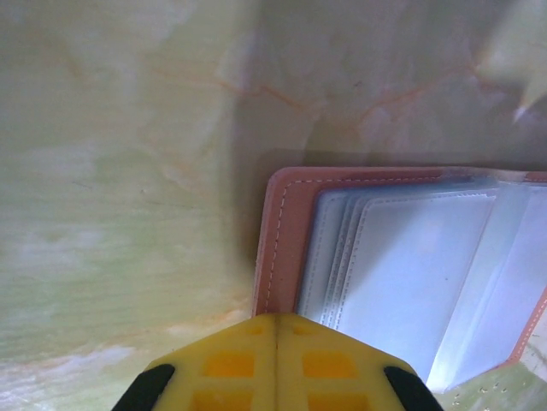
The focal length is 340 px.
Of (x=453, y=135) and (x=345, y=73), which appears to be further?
(x=453, y=135)

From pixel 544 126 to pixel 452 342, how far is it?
0.09 meters

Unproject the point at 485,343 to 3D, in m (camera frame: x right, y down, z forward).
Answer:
(0.094, 0.062, 0.148)

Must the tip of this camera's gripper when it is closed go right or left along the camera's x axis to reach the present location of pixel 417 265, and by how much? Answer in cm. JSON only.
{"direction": "right", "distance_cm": 4.2}

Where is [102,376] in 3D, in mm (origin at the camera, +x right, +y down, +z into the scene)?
(-42, 42, 82)

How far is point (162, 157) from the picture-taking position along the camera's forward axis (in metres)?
0.07

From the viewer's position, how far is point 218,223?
8.0 centimetres

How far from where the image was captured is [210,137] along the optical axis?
2.80 inches

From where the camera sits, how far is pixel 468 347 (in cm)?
14.1

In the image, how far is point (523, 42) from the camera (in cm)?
10.2

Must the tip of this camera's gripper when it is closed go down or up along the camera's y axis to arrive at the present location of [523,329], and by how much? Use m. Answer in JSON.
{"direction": "down", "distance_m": 0.032}

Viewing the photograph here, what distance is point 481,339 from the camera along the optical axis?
0.475 feet

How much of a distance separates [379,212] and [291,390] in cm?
4.8

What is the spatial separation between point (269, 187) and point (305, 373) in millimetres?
40

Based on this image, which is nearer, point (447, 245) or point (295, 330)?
point (295, 330)

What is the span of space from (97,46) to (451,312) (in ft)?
0.44

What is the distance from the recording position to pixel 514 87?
109 mm

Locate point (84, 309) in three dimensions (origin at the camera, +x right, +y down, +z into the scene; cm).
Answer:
(-4.2, 2.3, 7.3)

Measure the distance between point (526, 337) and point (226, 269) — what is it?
174mm

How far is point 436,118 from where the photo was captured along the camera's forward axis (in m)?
0.10

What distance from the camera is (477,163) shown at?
116 millimetres

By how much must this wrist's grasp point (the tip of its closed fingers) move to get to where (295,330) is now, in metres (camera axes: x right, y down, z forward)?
(0.004, 0.000, -0.016)

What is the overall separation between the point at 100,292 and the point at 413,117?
0.09 meters

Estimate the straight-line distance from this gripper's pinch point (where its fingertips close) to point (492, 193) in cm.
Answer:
7.6
